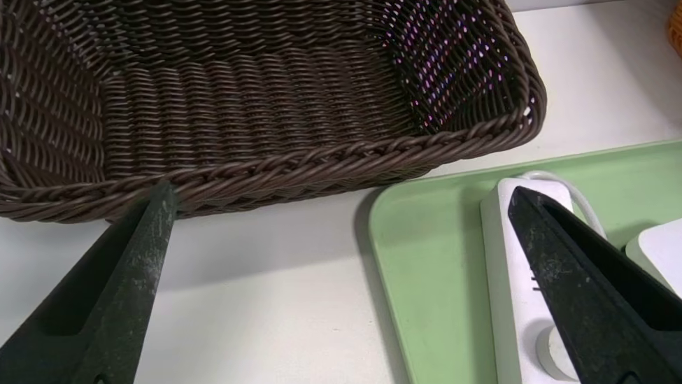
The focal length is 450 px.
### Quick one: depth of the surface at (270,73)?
36.1 centimeters.

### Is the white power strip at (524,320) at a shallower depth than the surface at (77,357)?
No.

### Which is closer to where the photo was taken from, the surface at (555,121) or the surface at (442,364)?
The surface at (442,364).

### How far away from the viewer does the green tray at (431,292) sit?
29.5 centimeters.

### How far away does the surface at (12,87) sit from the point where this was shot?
23.5 centimeters.

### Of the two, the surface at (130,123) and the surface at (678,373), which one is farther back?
The surface at (130,123).

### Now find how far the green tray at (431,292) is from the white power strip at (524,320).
5.7 centimeters.

